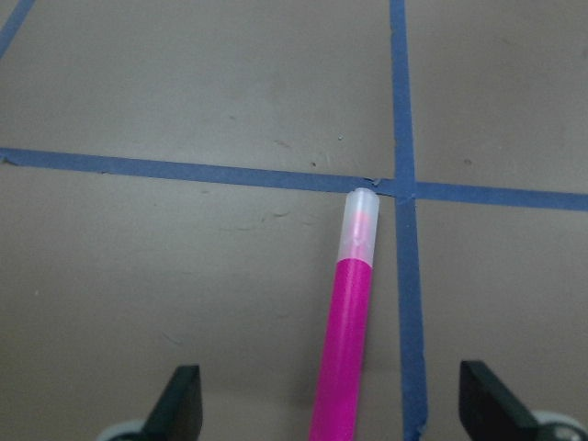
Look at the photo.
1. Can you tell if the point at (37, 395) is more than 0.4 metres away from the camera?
no
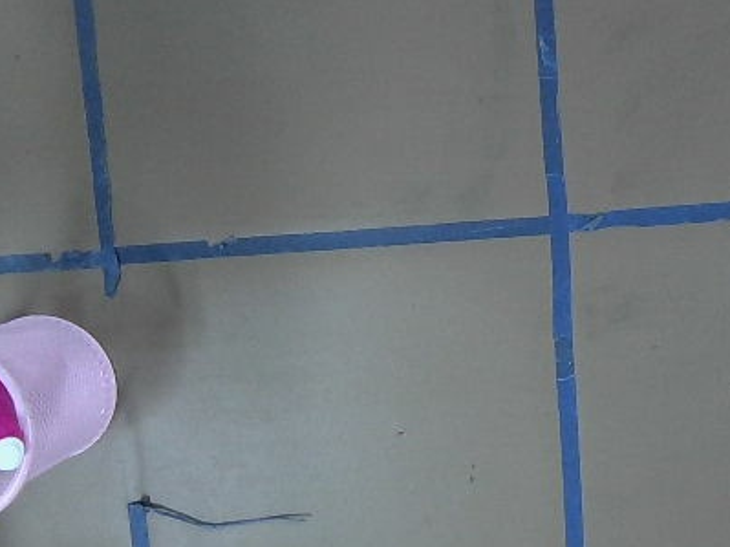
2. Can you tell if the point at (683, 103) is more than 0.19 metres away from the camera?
yes
